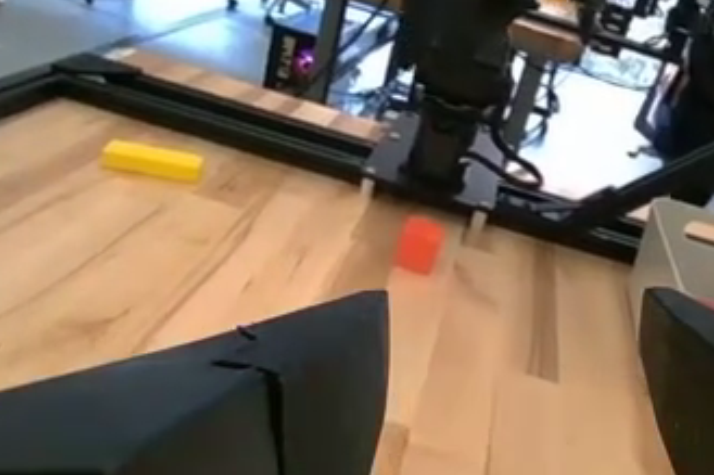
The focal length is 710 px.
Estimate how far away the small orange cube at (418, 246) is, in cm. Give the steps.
Physical size ~ 4.4 cm
Edge pixels: (411, 270), (428, 219)
Size in pixels = sqrt((428 - 411)**2 + (270 - 219)**2) = 54 px
Distance from the camera = focal length * physical size / size in pixels = 710 * 4.4 / 54 = 57.9 cm
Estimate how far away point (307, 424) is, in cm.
6.8
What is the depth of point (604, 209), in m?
0.670
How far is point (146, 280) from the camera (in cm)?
45.3
